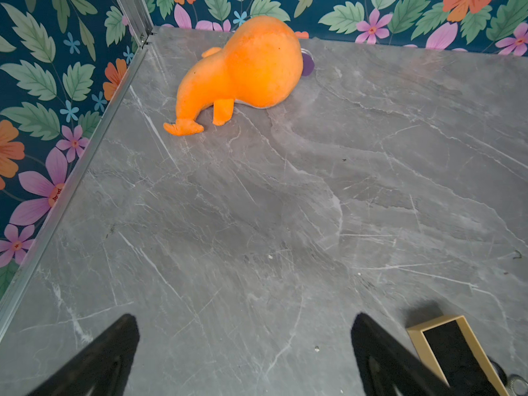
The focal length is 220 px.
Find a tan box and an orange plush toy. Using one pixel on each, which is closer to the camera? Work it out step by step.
Tan box: at (416, 332), depth ~ 23.1 cm
Orange plush toy: at (249, 73), depth ~ 30.4 cm
Comparison: 23.1 < 30.4
Closer: tan box
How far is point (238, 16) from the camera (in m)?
0.440
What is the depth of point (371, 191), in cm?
30.5
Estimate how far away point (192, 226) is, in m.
0.301
